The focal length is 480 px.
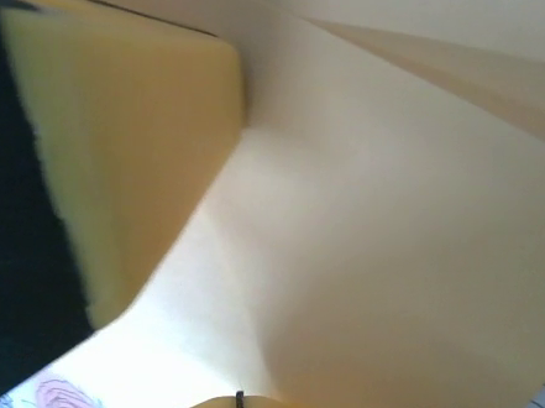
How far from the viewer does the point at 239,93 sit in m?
0.075

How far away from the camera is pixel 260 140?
7.9 centimetres

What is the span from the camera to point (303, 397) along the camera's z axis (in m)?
0.094

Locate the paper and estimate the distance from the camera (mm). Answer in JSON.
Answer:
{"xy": [392, 273], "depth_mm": 77}

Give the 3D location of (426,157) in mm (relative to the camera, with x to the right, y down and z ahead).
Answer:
(21, -6, 69)

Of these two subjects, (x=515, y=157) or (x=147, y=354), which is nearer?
(x=515, y=157)

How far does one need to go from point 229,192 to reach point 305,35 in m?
0.029

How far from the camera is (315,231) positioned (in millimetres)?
80

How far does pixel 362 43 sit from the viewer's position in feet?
0.221

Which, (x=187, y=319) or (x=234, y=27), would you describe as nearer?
(x=234, y=27)

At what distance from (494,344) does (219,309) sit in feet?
0.164

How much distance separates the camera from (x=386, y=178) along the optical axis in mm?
72

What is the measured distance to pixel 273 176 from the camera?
0.081m

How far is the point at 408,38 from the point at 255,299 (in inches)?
2.04

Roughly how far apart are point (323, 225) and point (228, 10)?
0.119 ft

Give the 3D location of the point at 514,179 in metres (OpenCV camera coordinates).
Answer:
(0.031, -0.003, 0.065)

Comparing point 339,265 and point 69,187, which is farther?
point 339,265

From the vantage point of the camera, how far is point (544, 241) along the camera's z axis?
0.214ft
